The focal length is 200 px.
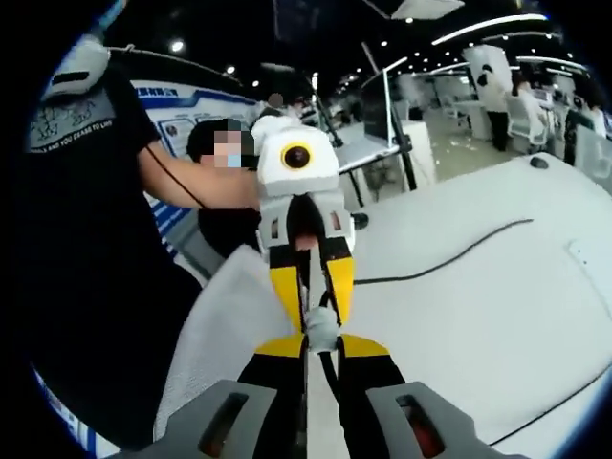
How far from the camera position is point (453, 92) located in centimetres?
287.6

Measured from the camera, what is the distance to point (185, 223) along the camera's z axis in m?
0.798

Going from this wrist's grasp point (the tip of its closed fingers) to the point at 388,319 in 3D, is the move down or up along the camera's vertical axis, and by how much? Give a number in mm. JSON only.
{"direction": "down", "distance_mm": 69}

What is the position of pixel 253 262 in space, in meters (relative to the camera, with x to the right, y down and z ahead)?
(-0.116, 0.047, 0.371)

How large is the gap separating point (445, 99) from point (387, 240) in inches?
187.41

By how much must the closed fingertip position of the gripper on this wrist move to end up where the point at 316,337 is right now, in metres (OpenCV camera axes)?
(-0.003, -0.004, -0.018)

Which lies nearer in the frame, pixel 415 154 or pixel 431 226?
pixel 431 226

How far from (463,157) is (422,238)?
2.817 m

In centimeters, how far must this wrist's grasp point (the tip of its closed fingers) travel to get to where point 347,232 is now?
8.4

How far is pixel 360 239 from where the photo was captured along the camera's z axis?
488 millimetres

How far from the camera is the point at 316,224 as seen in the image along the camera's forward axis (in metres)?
0.183

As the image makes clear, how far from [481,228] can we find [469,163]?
2.558 meters

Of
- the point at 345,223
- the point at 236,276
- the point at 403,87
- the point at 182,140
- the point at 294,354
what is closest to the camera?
the point at 294,354

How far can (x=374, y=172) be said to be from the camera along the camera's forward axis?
254.6 centimetres

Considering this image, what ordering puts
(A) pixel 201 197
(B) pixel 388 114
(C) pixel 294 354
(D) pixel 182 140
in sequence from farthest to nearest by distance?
(D) pixel 182 140
(B) pixel 388 114
(A) pixel 201 197
(C) pixel 294 354

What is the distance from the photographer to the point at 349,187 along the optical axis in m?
1.726

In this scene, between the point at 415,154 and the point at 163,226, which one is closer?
the point at 163,226

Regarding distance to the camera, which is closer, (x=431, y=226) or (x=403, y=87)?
(x=431, y=226)

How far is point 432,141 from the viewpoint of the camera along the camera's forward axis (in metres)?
2.991

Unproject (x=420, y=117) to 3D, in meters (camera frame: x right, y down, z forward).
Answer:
(2.581, -2.957, 3.829)

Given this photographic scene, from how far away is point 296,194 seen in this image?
7.36 inches

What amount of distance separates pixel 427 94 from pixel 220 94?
458.7 centimetres

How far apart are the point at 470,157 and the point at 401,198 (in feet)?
8.739

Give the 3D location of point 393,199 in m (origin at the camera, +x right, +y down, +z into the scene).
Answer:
(0.242, -0.118, 0.584)

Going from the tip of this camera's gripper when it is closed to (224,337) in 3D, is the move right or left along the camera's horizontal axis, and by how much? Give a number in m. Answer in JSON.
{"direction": "left", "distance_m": 0.143}

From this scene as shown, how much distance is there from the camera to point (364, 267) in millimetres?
407

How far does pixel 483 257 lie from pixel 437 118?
5259 millimetres
